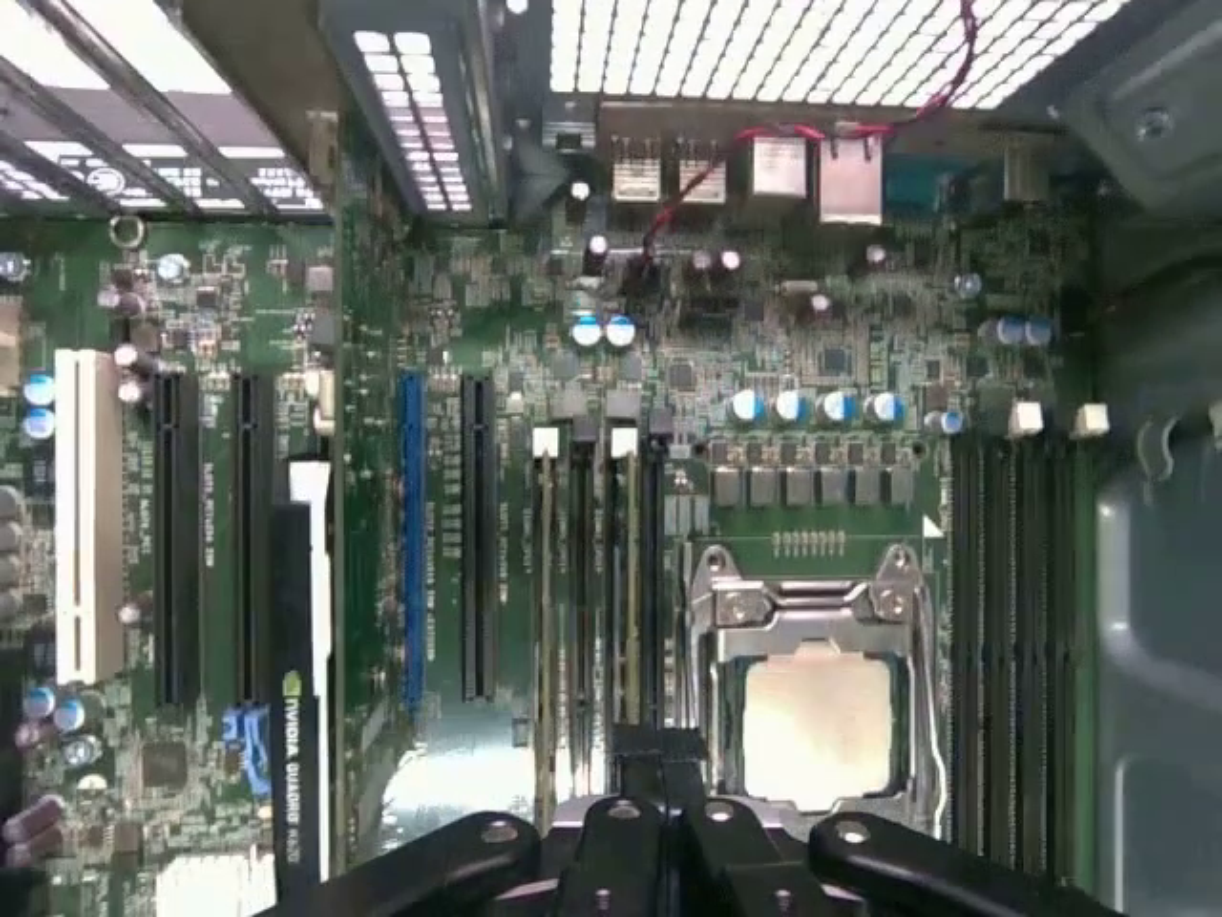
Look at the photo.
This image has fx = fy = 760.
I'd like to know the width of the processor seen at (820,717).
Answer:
4.4cm
